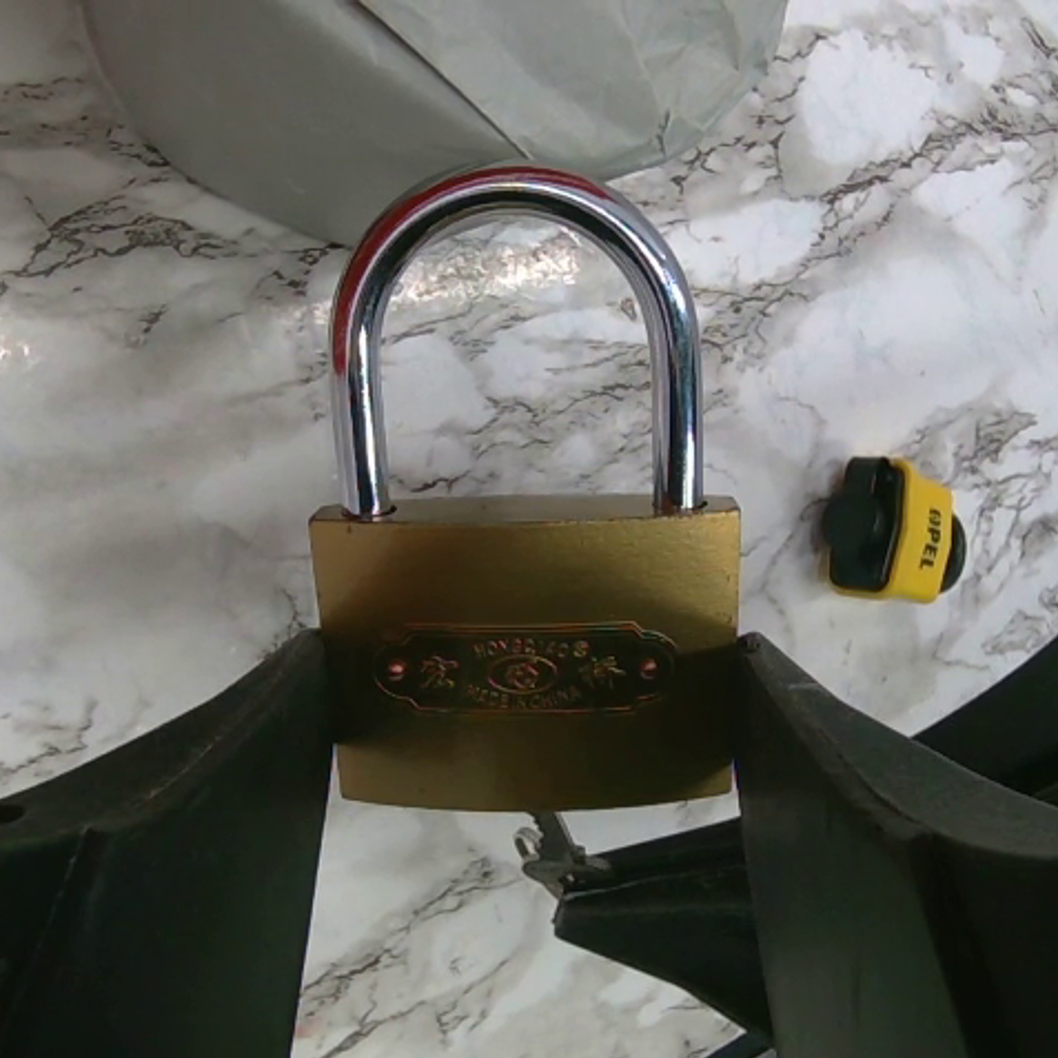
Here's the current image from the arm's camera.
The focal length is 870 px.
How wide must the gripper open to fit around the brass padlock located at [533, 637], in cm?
5.5 centimeters
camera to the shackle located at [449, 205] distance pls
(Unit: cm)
12.4 centimeters
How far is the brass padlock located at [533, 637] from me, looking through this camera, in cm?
13.3 centimeters
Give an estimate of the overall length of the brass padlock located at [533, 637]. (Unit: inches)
3.9 inches
